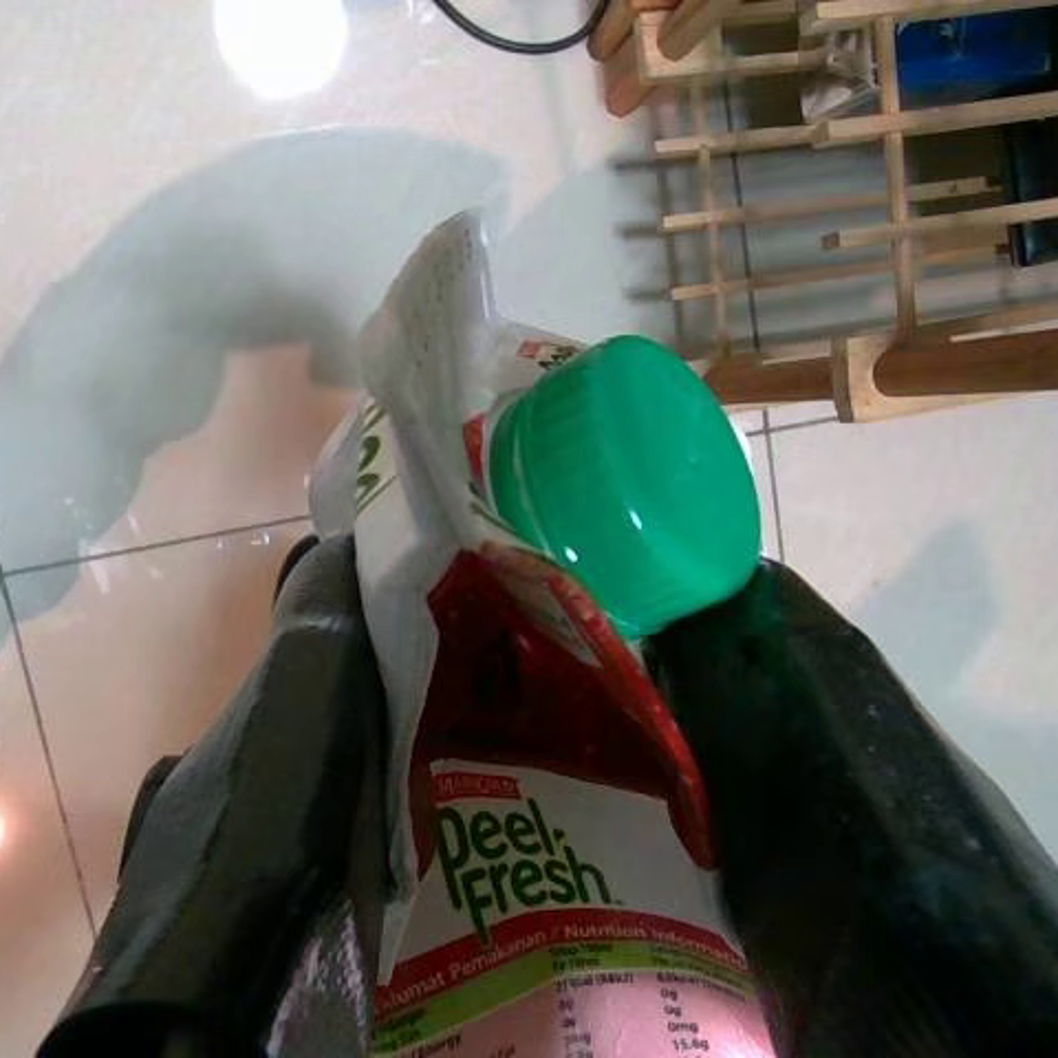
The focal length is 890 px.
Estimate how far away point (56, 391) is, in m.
0.607
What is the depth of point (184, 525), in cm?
63.1
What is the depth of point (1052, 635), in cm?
70.8
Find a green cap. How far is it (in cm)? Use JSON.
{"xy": [618, 463], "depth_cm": 6.9}
